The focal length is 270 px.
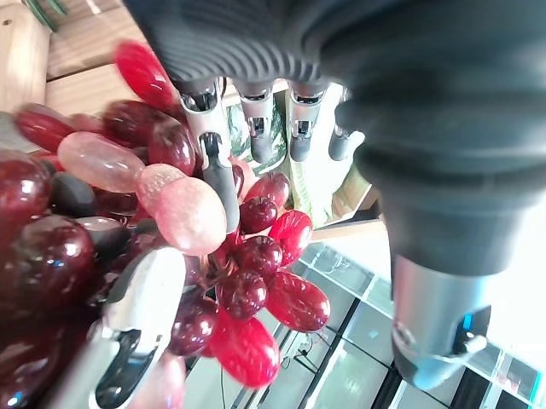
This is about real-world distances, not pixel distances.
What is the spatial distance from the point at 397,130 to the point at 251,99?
91 mm

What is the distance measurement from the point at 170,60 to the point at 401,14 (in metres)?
0.060

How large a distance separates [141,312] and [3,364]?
0.114ft

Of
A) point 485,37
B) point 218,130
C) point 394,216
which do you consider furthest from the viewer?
point 218,130

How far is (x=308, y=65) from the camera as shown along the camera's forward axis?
6.3cm

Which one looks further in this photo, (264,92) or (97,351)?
(264,92)

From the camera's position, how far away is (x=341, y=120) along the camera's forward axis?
0.064 metres

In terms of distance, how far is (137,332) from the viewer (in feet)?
0.266

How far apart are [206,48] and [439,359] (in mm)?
96

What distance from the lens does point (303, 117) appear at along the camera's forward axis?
5.53 inches

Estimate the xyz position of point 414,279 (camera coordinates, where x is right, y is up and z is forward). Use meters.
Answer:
(0.031, -0.013, 0.061)

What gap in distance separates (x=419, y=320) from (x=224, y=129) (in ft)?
0.305

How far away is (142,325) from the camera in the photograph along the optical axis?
0.266 ft

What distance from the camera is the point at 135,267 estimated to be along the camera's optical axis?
8.1cm

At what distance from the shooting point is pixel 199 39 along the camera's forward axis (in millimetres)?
62

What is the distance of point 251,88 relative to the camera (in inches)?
4.13

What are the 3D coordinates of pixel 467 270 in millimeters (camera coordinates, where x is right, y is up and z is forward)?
(39, -10, 54)

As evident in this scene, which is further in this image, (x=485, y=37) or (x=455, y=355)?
(x=455, y=355)

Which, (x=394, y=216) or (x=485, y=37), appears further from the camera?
(x=394, y=216)

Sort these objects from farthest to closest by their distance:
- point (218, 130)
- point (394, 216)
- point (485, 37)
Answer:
point (218, 130) → point (394, 216) → point (485, 37)

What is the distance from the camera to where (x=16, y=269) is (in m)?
0.074

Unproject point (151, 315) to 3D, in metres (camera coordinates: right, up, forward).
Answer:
(-0.040, -0.030, 0.084)
